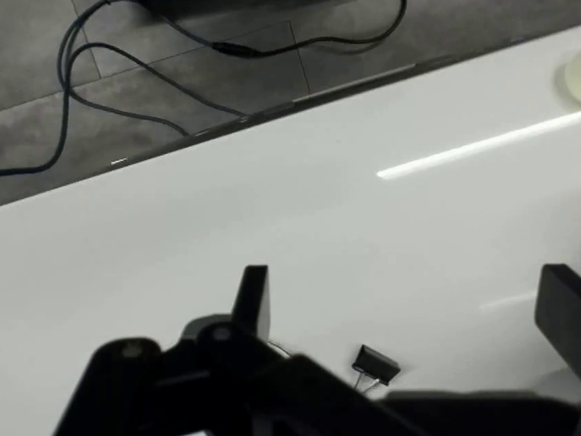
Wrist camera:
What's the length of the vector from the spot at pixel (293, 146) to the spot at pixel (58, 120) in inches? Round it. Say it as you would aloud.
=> Forty inches.
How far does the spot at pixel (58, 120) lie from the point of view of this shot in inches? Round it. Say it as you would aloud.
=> Forty-eight inches.
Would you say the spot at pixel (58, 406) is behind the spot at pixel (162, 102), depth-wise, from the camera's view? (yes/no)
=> No.
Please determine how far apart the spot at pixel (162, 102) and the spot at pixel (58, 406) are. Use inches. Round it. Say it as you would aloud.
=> Thirty-six inches.
